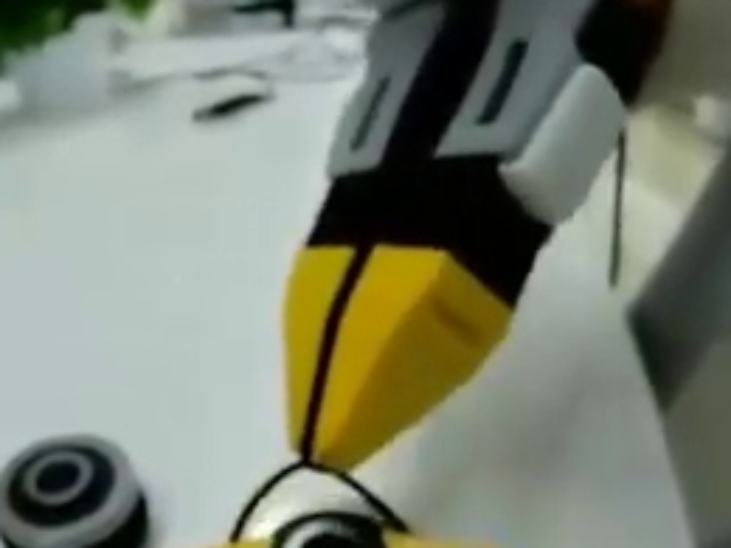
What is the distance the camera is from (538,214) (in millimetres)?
118

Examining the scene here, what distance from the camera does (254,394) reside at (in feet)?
0.665

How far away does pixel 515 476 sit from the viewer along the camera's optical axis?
0.552ft

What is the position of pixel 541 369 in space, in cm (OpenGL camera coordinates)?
(6.6, -3.6, -21.7)

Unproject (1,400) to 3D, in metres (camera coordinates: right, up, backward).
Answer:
(-0.135, -0.048, -0.191)

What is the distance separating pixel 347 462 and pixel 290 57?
101.3 centimetres

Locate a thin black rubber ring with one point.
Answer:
(307, 479)

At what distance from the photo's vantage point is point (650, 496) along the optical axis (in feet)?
0.515

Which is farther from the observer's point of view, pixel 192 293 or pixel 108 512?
pixel 192 293

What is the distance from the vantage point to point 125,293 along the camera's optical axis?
267 mm

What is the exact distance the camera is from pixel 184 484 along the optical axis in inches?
6.42

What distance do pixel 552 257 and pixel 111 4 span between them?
0.665m

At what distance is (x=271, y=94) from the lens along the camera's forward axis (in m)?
0.720

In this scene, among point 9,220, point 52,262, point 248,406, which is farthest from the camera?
point 9,220

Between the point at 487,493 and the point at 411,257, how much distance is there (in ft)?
0.283

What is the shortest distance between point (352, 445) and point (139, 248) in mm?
235

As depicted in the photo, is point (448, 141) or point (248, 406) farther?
point (248, 406)

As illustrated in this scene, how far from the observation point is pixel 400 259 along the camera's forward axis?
0.116 metres
